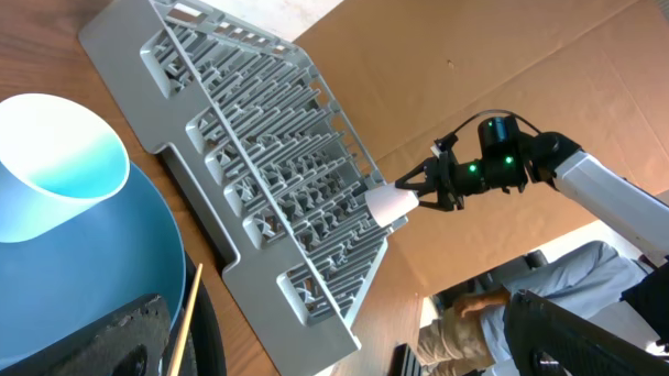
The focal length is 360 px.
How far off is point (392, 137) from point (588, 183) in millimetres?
516

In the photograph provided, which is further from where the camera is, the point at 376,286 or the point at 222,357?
the point at 376,286

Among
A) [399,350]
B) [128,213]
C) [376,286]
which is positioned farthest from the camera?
[376,286]

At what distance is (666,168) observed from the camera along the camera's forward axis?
31.61 inches

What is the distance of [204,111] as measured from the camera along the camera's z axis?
0.372m

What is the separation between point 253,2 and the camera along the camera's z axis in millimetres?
725

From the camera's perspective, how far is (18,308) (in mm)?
232

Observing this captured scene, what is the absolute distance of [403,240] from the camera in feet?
3.305

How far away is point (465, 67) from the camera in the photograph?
87.0cm

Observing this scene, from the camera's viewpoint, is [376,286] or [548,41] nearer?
[376,286]

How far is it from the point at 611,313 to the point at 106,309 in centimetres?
53.2

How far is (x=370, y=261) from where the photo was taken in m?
0.650

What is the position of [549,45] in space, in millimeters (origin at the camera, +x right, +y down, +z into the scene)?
(499, -330, 812)

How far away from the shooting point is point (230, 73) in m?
0.521

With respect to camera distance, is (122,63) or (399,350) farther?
(399,350)

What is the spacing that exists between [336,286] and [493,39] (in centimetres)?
69.4

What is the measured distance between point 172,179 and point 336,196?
1.189 feet

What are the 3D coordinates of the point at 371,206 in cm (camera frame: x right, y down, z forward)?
(7.0, 3.4, 67.6)

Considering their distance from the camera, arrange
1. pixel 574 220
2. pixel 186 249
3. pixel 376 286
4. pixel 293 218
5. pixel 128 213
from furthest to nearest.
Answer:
pixel 574 220 > pixel 376 286 > pixel 293 218 > pixel 186 249 > pixel 128 213

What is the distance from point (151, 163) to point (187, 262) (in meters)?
0.128

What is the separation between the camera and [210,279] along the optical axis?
15.18 inches

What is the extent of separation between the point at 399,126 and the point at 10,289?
0.840 metres

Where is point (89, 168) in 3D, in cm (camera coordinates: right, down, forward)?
(-17.5, -1.4, 25.6)
